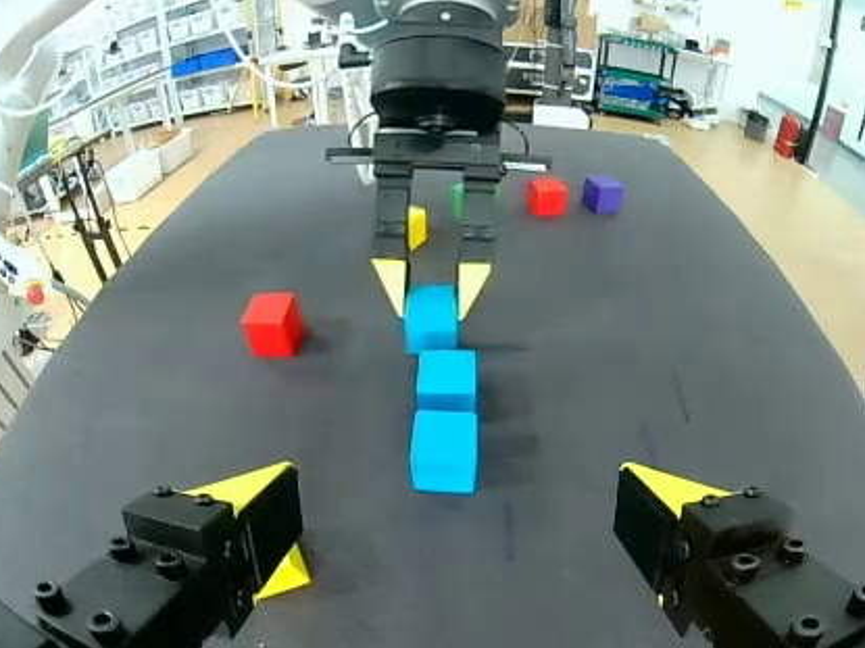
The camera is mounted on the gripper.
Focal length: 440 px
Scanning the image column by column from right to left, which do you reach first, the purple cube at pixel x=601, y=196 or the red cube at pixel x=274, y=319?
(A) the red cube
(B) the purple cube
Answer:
(B) the purple cube
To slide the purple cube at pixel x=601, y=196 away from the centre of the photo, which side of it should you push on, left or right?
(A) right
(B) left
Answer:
(B) left
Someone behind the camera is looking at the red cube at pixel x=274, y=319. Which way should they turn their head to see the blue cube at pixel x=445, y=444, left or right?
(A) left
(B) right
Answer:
(B) right
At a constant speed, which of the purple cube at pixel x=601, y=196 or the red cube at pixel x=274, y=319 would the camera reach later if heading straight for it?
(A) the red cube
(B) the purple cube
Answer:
(B) the purple cube
